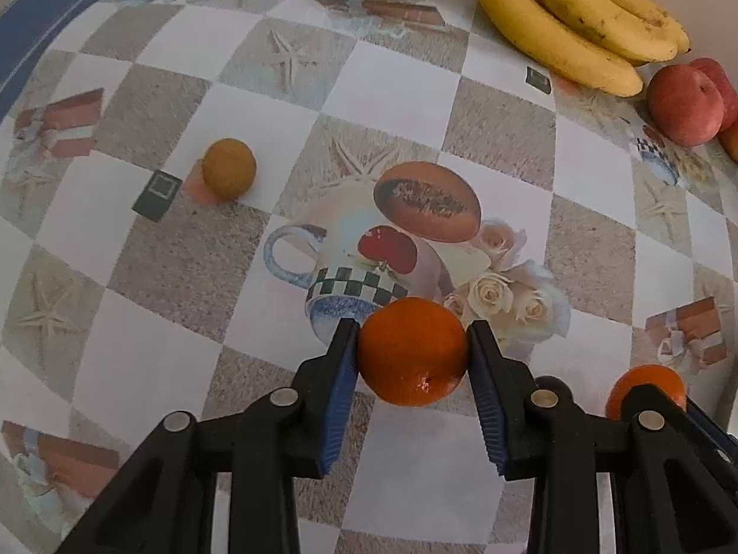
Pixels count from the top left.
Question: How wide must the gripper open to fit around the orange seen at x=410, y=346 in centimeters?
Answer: 3.5

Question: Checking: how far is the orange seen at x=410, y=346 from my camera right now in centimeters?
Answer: 10.3

